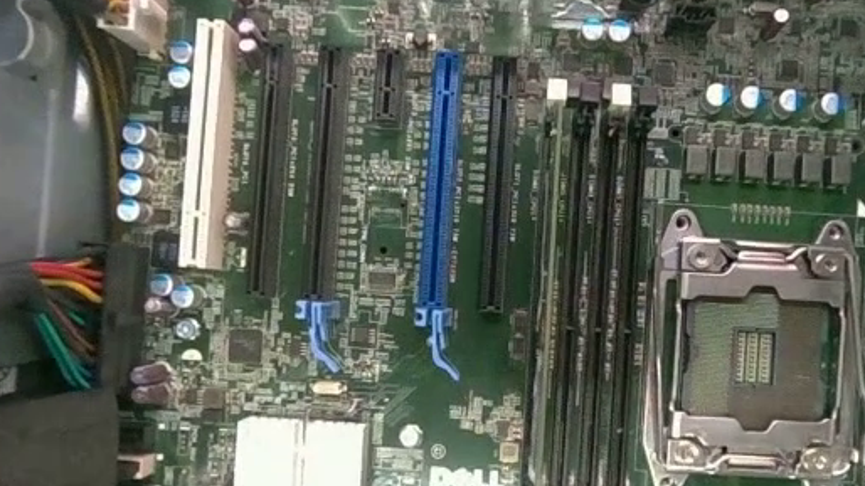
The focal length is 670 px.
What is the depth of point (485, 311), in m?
0.236
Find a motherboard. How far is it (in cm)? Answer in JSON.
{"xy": [574, 226], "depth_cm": 23.7}
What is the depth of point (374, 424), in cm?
23.6
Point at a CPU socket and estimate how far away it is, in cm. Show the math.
Pixel: (754, 382)
Opposite edges: (755, 475), (765, 242)
Size in pixels = sqrt((765 - 755)^2 + (475 - 242)^2) = 233 px
Real size: about 8.3 cm
Distance = focal length * real size / size in pixels = 670 * 8.3 / 233 = 23.9 cm
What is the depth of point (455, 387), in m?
0.237
